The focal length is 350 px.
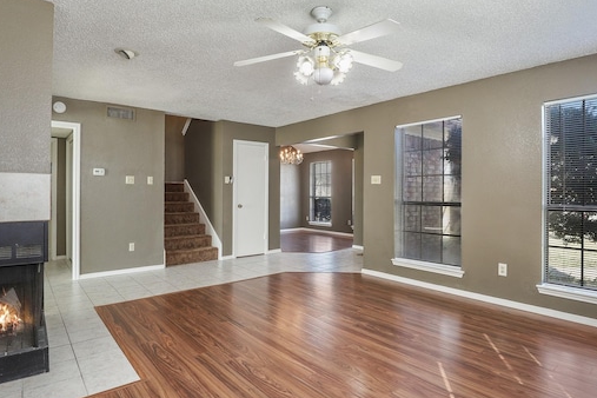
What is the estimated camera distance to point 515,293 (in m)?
3.66

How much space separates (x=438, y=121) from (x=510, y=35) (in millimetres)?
1662

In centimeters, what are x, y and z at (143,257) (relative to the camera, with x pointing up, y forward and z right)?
(-89, 545, -238)

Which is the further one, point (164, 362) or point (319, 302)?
point (319, 302)

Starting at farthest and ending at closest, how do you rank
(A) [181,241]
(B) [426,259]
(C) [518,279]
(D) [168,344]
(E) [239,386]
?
1. (A) [181,241]
2. (B) [426,259]
3. (C) [518,279]
4. (D) [168,344]
5. (E) [239,386]

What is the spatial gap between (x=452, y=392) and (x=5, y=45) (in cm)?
354

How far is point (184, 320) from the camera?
3385 mm

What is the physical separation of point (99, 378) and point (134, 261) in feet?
10.6

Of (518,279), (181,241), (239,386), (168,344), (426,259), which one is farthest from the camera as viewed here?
(181,241)

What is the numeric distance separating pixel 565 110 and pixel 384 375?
119 inches

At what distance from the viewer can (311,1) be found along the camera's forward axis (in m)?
2.24

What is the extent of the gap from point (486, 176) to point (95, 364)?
4044 mm

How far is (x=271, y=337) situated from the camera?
301 centimetres

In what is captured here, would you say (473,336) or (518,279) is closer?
(473,336)

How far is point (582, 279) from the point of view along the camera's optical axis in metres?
3.30

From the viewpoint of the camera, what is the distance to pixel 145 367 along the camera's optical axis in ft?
8.21

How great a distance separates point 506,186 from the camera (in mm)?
3709

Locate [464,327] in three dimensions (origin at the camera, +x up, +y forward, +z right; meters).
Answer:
(-1.16, 3.19, 1.51)

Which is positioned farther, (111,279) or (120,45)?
(111,279)

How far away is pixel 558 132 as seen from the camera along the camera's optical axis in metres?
3.40

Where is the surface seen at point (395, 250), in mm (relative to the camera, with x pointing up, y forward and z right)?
(-702, 4834, 1334)

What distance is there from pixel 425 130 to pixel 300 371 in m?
3.38

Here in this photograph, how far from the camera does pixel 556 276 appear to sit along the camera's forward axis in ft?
11.4
